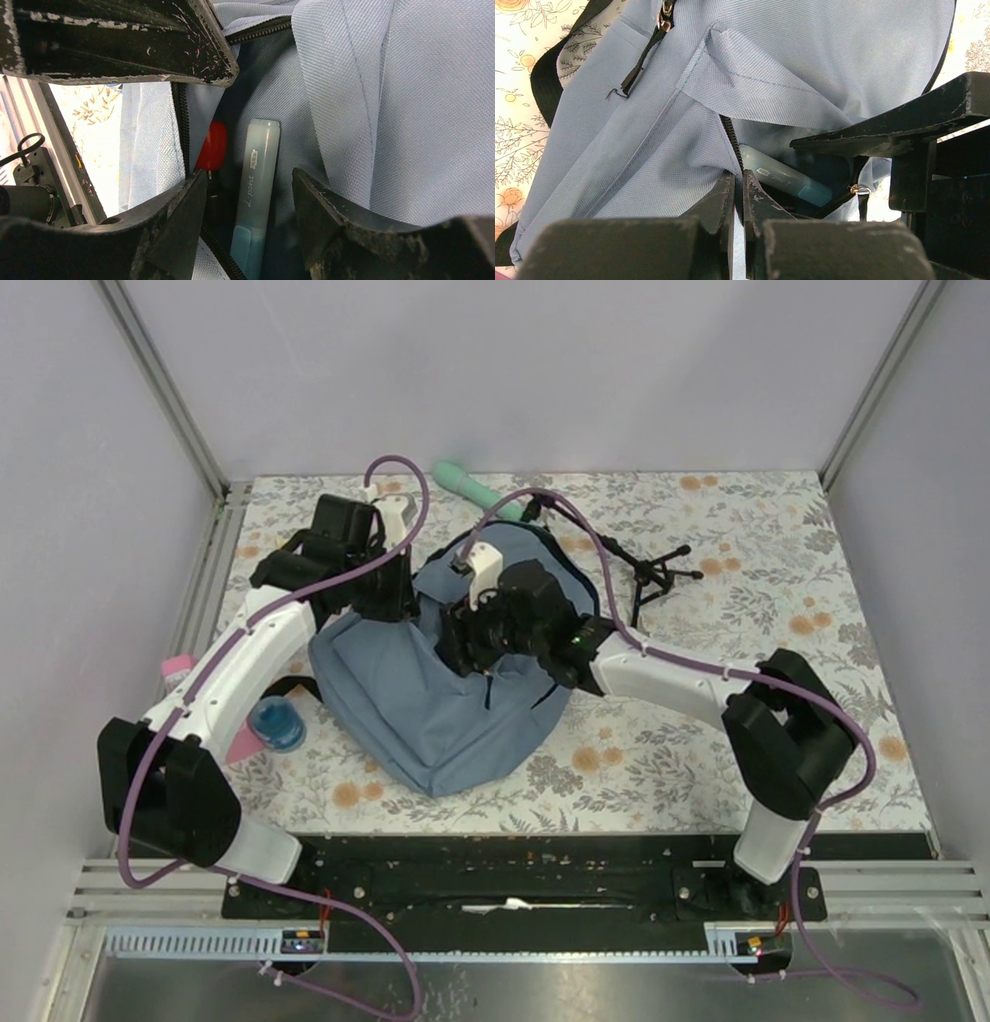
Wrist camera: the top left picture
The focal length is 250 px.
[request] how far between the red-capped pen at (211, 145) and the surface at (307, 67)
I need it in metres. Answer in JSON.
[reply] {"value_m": 0.077}
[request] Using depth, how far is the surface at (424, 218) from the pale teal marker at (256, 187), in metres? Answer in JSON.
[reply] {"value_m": 0.096}
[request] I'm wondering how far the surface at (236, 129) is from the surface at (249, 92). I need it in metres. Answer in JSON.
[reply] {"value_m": 0.027}
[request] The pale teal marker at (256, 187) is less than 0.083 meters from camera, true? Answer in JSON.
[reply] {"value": false}
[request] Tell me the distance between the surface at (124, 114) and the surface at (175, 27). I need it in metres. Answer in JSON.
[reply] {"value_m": 0.186}
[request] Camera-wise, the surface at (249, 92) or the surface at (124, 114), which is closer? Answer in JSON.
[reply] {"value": "surface at (249, 92)"}
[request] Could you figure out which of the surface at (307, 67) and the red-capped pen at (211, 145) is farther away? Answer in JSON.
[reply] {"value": "red-capped pen at (211, 145)"}
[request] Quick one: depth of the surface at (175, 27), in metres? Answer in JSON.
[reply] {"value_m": 0.090}
